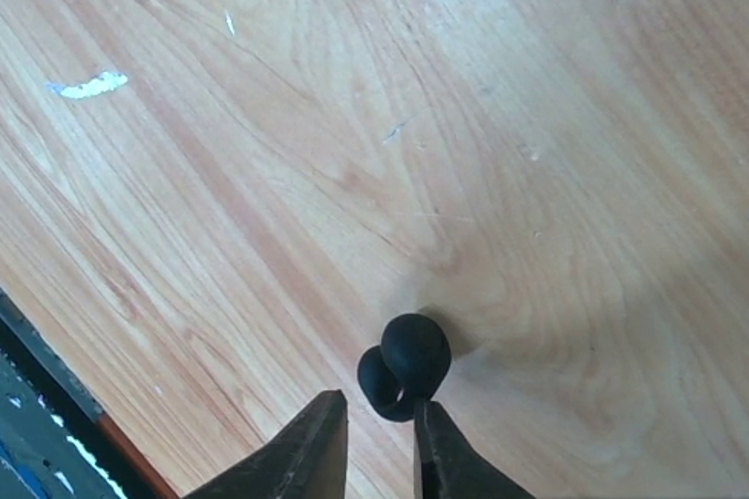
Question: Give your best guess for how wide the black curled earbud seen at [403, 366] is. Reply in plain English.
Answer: Close to 1.7 cm.

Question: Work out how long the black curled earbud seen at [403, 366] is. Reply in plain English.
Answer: Maybe 2.5 cm.

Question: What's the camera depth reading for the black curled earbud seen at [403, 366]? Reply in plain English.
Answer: About 15.2 cm.

